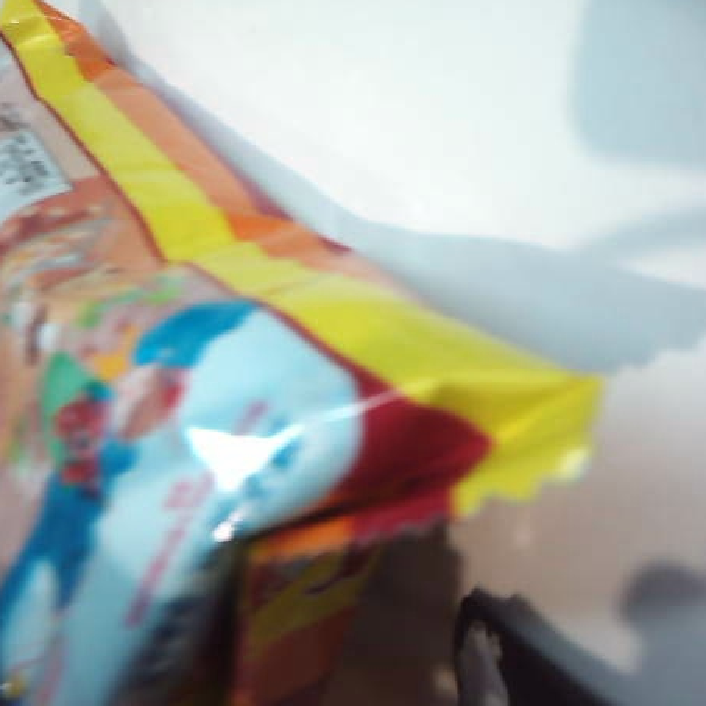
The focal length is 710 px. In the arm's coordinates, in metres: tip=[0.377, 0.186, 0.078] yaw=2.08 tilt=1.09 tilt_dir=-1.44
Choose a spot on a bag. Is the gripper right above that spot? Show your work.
Bag: at (150, 426)
Spot straight below the gripper: (185, 605)
Error right in the image ≈ 0.015 m (measured in the arm's xy plane; from this camera angle, the point appears left of the landing spot)
Error up in the image ≈ 0.032 m
Image right, in the arm's axes = (cos(yaw), sin(yaw)) = (cos(2.08), sin(2.08)) = (-0.487, 0.873)
Image up, in the arm's axes = (-sin(yaw), cos(yaw)) = (-0.873, -0.487)
Move = error right × image right + error up × image up = 0.015 × (-0.487, 0.873) + 0.032 × (-0.873, -0.487) = (-0.035, -0.002) m
Goal = tip + move = (0.377, 0.186) + (-0.035, -0.002) = (0.342, 0.184) m
Length of the move = √((-0.035)² + (-0.002)²) = 0.035 m
Lined up (within 0.02 m)? 0.035 ≥ 0.02, so no
